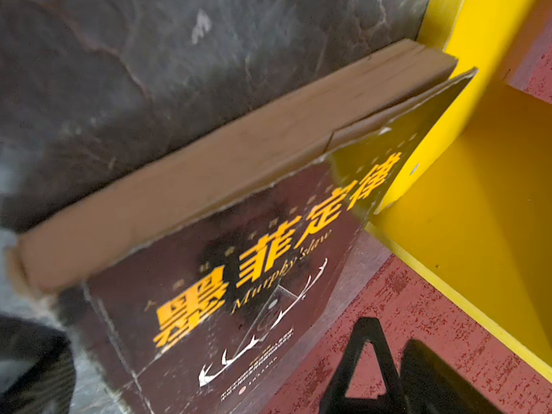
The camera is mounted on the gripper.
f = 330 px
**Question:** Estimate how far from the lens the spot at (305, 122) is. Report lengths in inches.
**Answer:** The distance between the lens and the spot at (305, 122) is 3.4 in.

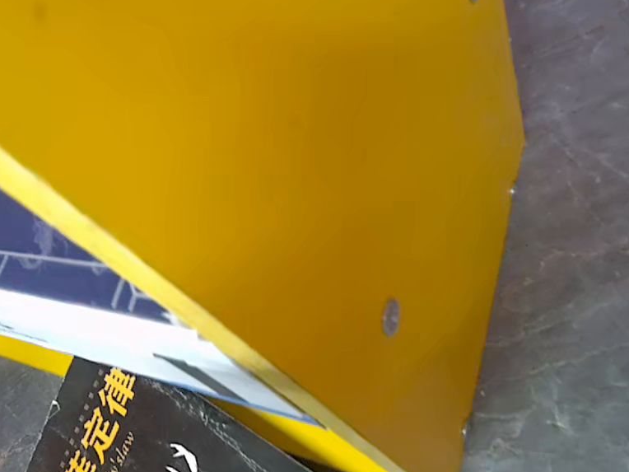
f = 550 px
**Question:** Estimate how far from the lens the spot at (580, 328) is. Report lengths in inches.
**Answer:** The distance between the lens and the spot at (580, 328) is 11.8 in.

